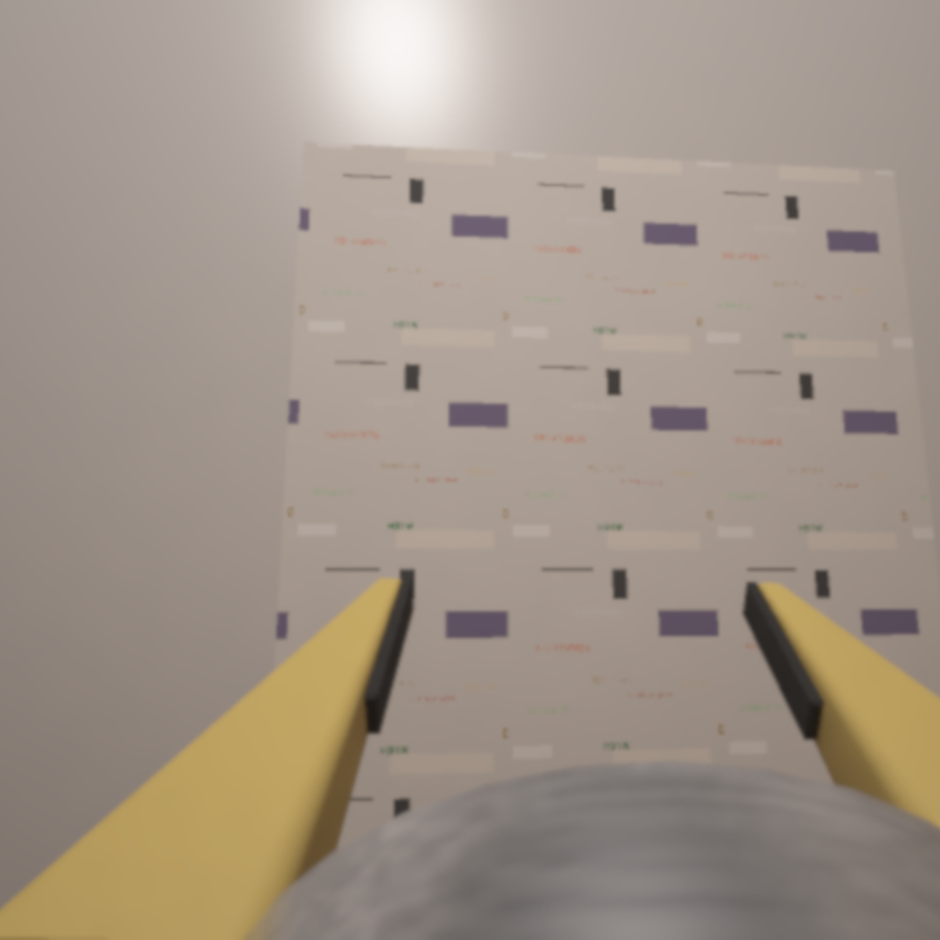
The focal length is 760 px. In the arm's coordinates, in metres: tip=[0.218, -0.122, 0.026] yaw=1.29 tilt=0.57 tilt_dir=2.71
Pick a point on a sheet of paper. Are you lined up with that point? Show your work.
Sheet of paper: at (598, 451)
Spot straight below the gripper: (529, 604)
Error right in the image: about 0.021 m
Error up in the image: about 0.050 m
Image right, in the arm's axes = (cos(yaw), sin(yaw)) = (cos(1.29), sin(1.29)) = (0.277, 0.961)
Image up, in the arm's axes = (-sin(yaw), cos(yaw)) = (-0.961, 0.277)
Move = error right * image right + error up * image up = 0.021 * (0.277, 0.961) + 0.050 * (-0.961, 0.277) = (-0.042, 0.034) m
Goal = tip + move = (0.218, -0.122) + (-0.042, 0.034) = (0.176, -0.088) m
Distance to move = sqrt((-0.042)^2 + 0.034^2) = 0.054 m
Lined up (within 0.02 m)? 0.054 >= 0.02, so no
